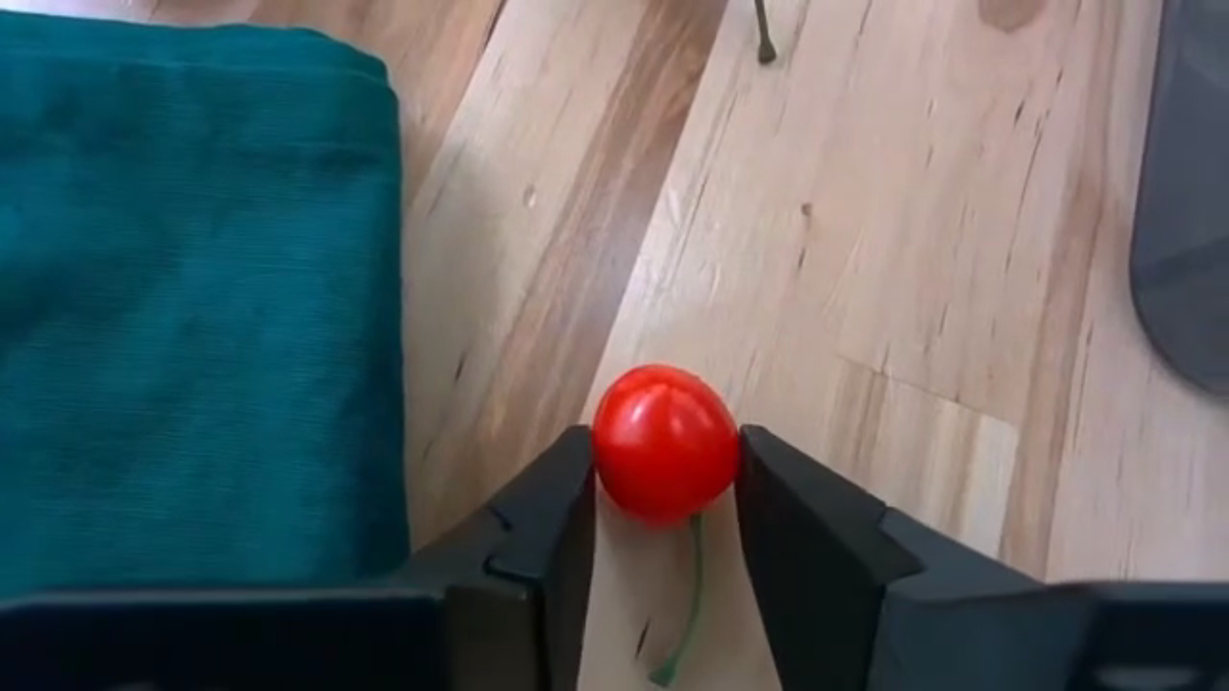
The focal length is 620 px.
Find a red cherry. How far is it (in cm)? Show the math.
Position in the image: (663, 423)
Endpoints: (607, 390), (715, 497)
Size in the image = sqrt((715 - 607)^2 + (497 - 390)^2) = 152 px
Physical size ≈ 2.4 cm
Depth = focal length * physical size / size in the image = 620 * 2.4 / 152 = 9.8 cm
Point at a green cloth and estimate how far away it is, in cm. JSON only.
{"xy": [202, 150], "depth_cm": 10.2}
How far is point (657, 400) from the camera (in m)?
0.097
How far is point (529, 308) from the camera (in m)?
0.118
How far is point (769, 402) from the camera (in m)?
0.122
